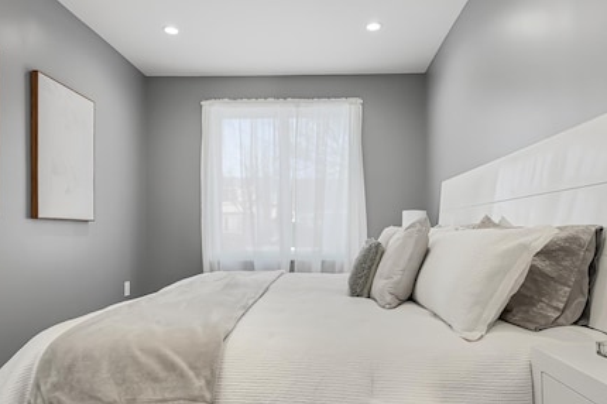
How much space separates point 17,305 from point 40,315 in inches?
9.0

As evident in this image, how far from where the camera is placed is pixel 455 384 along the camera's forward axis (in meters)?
1.18

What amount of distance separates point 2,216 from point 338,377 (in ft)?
7.88

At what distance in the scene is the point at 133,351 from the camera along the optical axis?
4.19 feet

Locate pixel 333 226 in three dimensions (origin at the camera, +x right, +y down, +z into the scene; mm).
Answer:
(316, 264, 4388)

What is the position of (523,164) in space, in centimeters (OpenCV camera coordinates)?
(104, -17, 201)

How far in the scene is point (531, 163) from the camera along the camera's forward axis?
1927 mm

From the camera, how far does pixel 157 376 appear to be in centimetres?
123

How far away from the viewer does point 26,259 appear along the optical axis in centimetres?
280

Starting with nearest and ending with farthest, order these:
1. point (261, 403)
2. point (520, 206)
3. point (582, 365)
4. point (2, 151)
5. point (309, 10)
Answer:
point (582, 365) < point (261, 403) < point (520, 206) < point (2, 151) < point (309, 10)

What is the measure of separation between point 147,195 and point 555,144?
13.0 feet

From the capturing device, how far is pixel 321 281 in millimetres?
2652

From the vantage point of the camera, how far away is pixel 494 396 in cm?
117

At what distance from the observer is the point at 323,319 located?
1.55 metres

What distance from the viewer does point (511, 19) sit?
2.34 metres

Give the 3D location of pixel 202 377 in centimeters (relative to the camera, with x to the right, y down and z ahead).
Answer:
(-29, 51, 120)

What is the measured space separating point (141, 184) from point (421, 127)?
9.71ft

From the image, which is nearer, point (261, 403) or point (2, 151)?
point (261, 403)

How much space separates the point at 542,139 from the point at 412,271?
0.85 m

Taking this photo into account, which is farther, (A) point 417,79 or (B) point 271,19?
(A) point 417,79

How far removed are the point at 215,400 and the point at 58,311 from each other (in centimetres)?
244

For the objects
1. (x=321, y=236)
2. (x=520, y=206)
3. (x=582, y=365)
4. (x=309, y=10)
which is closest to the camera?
(x=582, y=365)

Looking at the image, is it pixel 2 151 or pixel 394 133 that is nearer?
pixel 2 151
